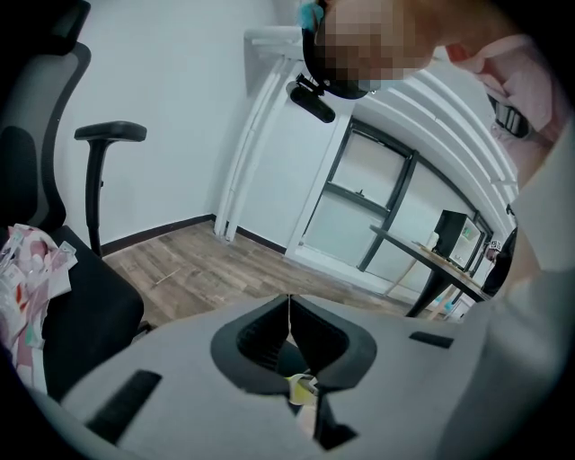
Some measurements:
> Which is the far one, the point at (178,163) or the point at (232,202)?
The point at (232,202)
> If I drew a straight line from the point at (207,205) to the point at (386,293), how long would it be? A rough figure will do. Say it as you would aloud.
Ninety-five inches
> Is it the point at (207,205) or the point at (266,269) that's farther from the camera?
The point at (207,205)
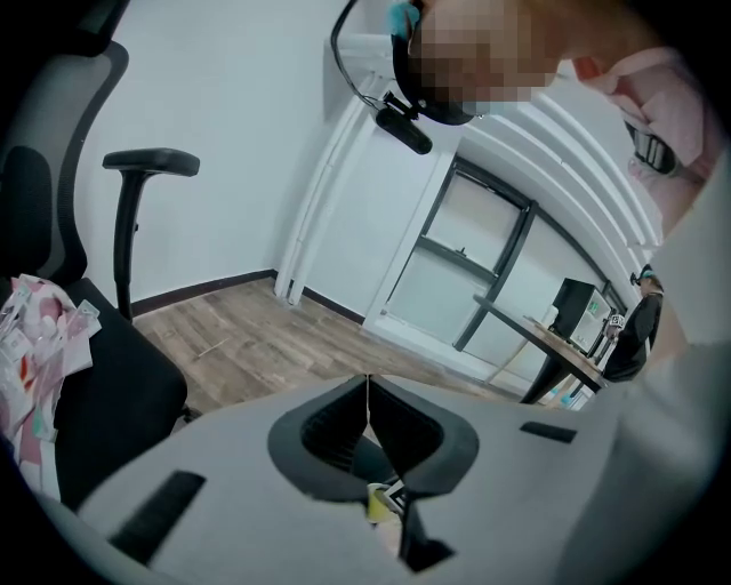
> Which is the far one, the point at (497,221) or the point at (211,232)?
The point at (497,221)
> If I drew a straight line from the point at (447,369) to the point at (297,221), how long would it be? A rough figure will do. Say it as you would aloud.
Sixty-eight inches
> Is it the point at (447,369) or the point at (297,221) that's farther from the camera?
The point at (447,369)
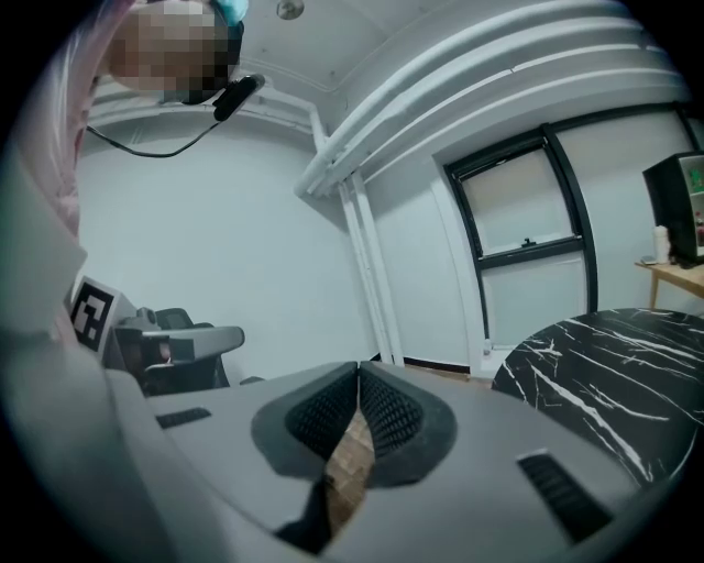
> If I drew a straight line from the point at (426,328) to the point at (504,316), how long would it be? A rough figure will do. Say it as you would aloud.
Twenty-seven inches
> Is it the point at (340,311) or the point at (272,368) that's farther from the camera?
The point at (340,311)
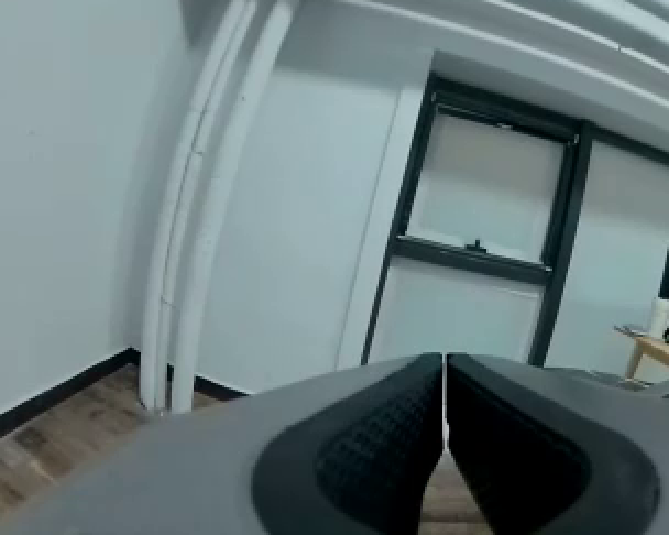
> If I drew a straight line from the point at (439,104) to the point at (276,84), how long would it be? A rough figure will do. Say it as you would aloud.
Thirty-one inches
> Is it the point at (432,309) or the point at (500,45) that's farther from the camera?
The point at (432,309)
